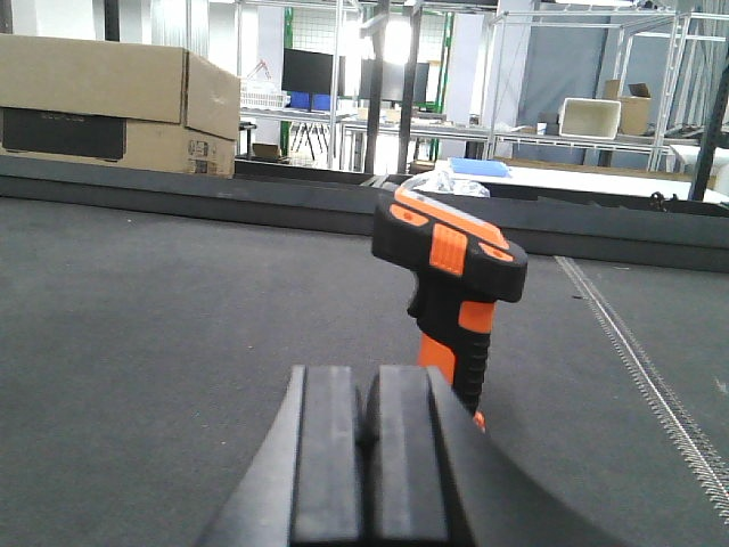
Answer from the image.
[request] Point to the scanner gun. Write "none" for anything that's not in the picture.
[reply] (456, 286)
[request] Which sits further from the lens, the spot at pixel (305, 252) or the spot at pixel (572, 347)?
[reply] The spot at pixel (305, 252).
